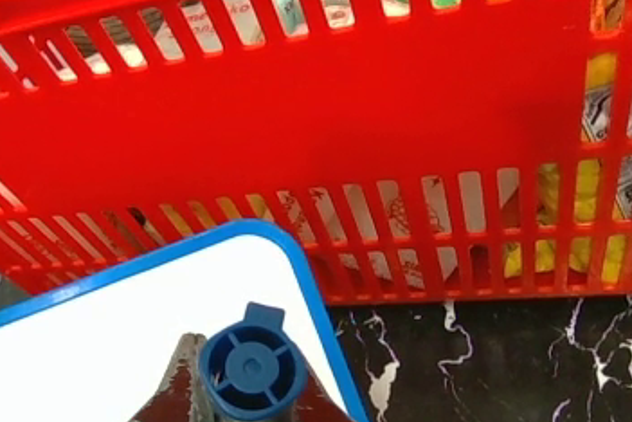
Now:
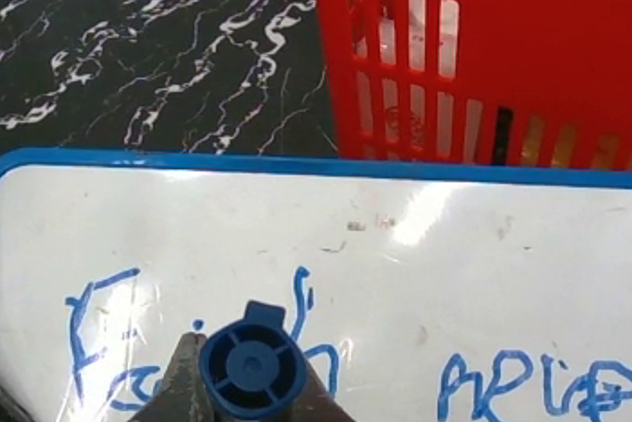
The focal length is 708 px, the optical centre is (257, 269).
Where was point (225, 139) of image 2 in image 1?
out of view
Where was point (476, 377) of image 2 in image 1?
out of view
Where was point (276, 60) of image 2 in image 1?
hidden
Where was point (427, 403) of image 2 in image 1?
out of view
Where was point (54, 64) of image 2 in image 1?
out of view
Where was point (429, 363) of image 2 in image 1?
out of view
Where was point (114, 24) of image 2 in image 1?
out of view
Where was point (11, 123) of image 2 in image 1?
out of view
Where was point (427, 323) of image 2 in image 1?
out of view
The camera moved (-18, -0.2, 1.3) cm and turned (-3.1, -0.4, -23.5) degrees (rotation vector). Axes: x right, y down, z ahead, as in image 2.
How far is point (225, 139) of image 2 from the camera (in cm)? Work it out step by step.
Match in image 1: out of view, so can't triangulate
Estimated depth ≈ 50.9 cm
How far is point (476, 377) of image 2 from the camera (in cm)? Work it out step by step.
Match in image 1: out of view, so can't triangulate
Estimated depth ≈ 23.6 cm
